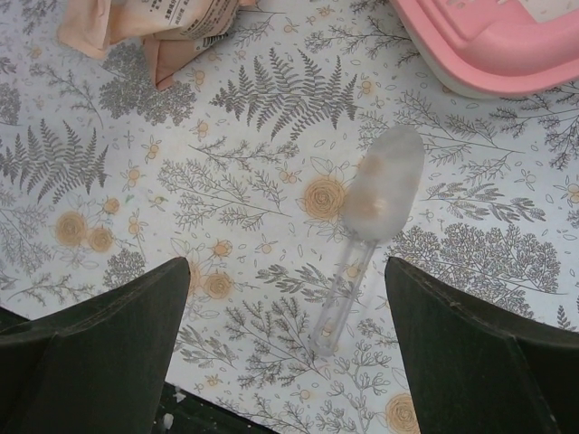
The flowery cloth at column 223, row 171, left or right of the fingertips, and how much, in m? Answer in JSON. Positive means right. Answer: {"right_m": -0.070}
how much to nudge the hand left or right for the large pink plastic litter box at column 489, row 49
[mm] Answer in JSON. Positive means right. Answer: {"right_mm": 143}
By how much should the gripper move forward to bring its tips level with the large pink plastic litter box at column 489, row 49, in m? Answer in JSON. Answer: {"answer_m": 0.174}
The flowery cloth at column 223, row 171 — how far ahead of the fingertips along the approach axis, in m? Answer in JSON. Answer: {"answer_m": 0.202}
